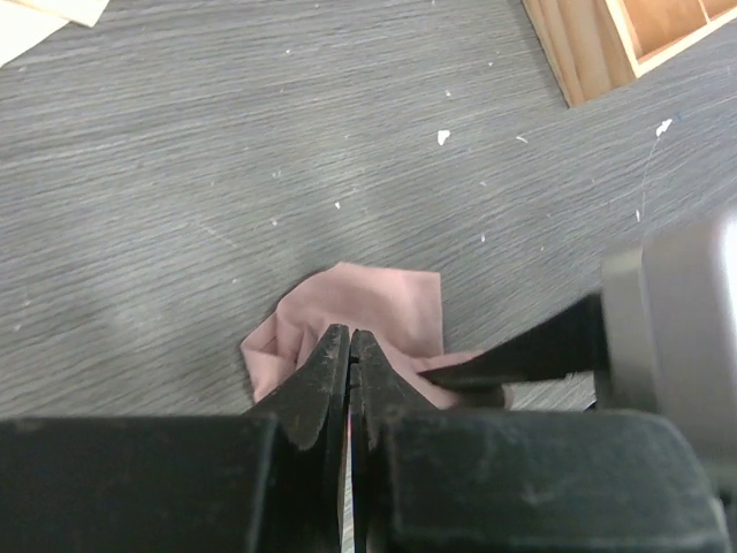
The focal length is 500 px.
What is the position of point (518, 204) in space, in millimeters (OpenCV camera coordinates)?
(92, -44, 309)

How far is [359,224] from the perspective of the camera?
0.250 m

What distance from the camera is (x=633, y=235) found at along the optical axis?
0.368m

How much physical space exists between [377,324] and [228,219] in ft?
0.279

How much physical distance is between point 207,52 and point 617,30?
0.781ft

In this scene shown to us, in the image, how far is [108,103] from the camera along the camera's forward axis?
19.7cm

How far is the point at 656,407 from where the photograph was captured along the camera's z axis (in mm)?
83

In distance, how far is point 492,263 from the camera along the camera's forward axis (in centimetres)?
29.3

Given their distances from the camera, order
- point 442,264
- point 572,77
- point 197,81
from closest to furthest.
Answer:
1. point 197,81
2. point 442,264
3. point 572,77

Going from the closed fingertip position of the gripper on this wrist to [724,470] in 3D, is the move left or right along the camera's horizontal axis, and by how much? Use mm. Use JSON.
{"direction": "right", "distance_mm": 59}

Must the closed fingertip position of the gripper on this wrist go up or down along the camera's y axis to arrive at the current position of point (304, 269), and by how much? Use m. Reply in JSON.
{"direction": "up", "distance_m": 0.022}

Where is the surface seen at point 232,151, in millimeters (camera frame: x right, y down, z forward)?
(-61, -56, 220)

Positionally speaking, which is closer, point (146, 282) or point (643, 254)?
point (643, 254)

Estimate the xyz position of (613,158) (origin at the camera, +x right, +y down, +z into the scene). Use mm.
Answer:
(178, -86, 366)

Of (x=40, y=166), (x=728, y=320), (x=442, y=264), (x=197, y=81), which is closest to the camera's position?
(x=728, y=320)

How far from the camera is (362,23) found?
0.868 ft

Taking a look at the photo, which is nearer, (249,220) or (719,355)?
(719,355)

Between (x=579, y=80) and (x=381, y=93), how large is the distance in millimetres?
150

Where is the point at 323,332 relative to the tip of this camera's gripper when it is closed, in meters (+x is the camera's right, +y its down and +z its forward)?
(-0.015, 0.007, 0.079)

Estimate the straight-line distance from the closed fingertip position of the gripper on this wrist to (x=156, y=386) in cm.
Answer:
9.3

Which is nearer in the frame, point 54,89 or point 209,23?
point 54,89

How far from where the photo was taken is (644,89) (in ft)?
1.302

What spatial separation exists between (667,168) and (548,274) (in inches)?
6.81

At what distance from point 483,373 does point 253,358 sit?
9.6 centimetres

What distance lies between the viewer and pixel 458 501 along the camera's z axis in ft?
0.101

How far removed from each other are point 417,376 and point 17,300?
0.530ft

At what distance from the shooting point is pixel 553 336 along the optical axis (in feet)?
0.521
